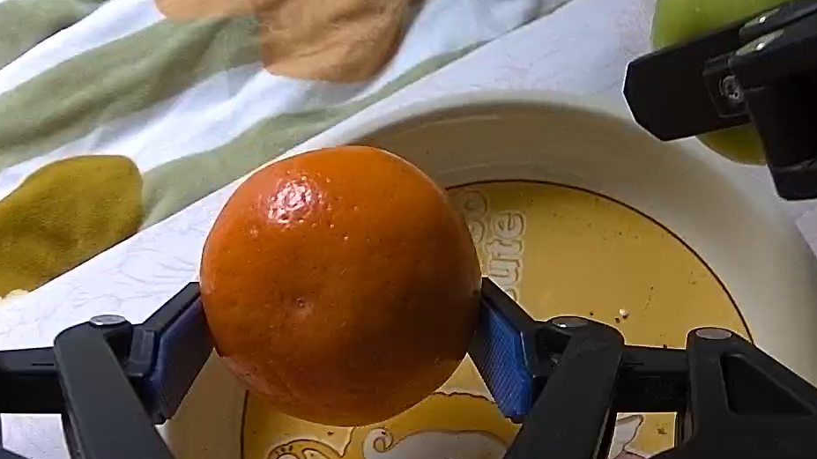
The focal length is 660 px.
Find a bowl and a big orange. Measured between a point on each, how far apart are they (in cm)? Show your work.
Bowl: pixel (587, 216), depth: about 20.4 cm
Big orange: pixel (337, 279), depth: about 11.5 cm
Gap across the image: about 8.1 cm
Depth gap = 20.4 - 11.5 = 8.9 cm
Distance = sqrt(gap across the image^2 + depth gap^2) = sqrt(8.1^2 + 8.9^2) = 12.0 cm
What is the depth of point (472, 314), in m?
0.125
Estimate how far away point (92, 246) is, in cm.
44.0
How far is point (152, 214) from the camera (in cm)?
43.0
